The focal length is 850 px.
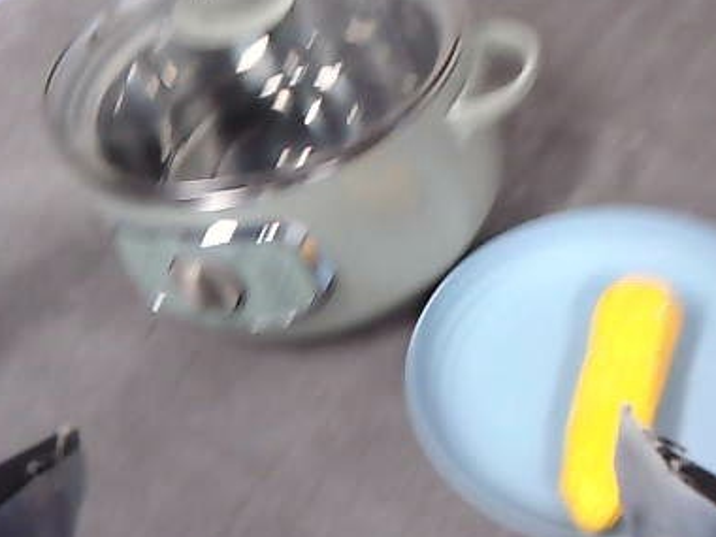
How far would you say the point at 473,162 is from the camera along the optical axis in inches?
17.97

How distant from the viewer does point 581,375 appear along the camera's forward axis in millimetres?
411

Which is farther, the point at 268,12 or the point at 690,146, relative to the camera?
the point at 690,146

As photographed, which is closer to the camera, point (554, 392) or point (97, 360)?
point (554, 392)

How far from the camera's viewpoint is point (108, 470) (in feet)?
1.580

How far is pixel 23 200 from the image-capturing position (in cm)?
66.4

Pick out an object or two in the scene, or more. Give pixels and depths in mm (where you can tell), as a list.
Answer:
- plate [492,385]: 448 mm
- lid [238,53]
- corn [620,392]: 393 mm
- steamer [302,123]: 562 mm

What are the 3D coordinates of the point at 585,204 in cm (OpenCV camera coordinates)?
(13.8, -3.9, 51.6)

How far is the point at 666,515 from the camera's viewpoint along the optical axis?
0.115 meters

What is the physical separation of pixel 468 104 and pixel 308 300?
12.7 centimetres

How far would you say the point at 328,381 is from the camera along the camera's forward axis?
48.3cm

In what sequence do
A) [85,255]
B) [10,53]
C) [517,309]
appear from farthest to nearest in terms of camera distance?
[10,53]
[85,255]
[517,309]

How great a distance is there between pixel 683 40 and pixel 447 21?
0.739 feet

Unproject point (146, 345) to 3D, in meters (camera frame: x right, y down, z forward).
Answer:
(-0.134, 0.049, 0.536)

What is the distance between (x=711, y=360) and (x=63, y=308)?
0.406 metres

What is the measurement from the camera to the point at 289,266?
413 millimetres

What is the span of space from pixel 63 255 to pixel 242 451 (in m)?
0.233

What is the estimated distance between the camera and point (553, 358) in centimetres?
45.0
